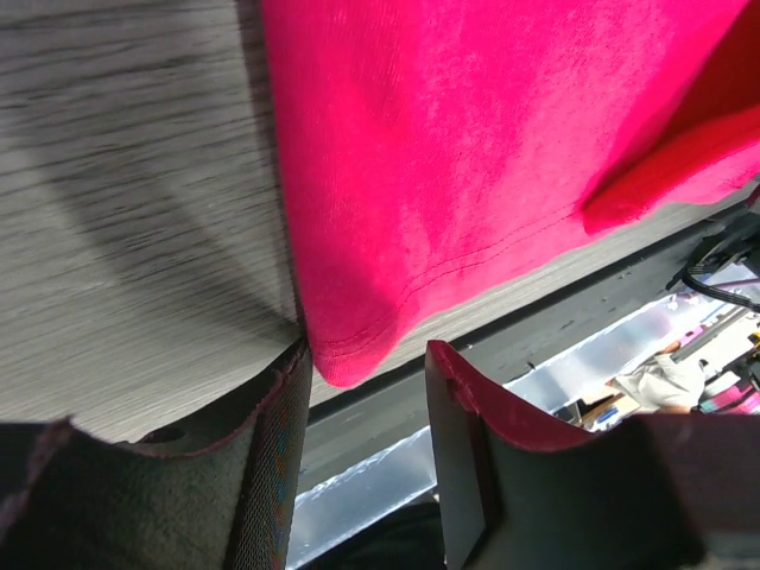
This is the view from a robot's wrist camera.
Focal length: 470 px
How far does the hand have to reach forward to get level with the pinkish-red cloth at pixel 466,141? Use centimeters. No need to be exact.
1
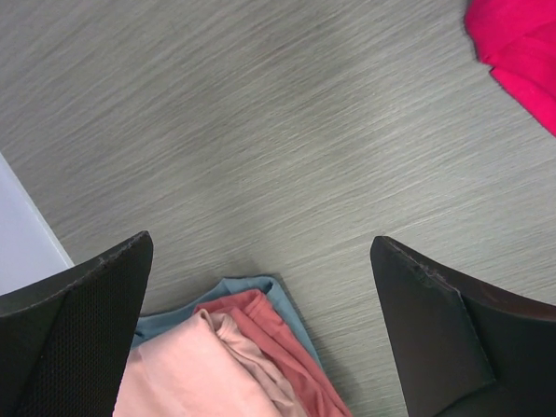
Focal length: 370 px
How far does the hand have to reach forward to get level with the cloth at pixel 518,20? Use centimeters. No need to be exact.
18
